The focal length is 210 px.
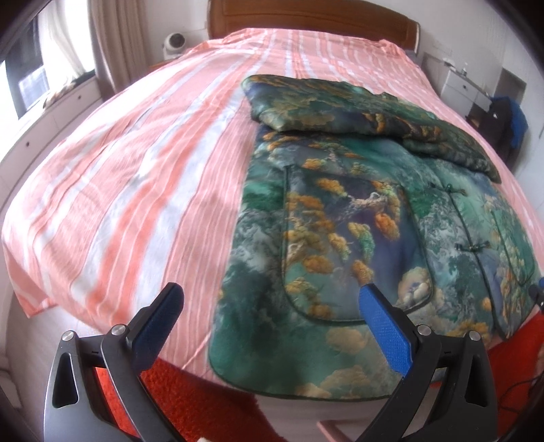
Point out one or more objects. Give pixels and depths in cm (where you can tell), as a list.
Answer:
- large green jacket [357, 221]: 17.2 cm
- orange rug [204, 408]

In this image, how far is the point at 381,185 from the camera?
0.657 feet

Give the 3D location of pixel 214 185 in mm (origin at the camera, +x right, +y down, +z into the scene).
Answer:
(-62, -44, 226)

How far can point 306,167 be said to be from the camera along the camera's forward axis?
0.20 meters

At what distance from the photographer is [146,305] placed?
0.15m

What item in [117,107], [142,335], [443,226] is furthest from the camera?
[117,107]

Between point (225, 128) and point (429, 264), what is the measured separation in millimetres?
322

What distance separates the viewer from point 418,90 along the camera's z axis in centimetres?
73.3

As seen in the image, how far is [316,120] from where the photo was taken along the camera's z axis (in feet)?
0.80

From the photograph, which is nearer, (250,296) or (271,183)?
(250,296)

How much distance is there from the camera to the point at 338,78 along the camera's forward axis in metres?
0.59

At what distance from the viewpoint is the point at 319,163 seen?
208 millimetres

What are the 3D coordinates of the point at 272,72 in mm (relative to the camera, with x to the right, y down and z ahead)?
(8, -493, 550)

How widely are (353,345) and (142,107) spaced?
56.6cm

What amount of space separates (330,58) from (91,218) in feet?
4.23

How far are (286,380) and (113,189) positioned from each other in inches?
11.18

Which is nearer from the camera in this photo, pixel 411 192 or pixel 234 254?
pixel 234 254

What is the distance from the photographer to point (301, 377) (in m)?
0.11
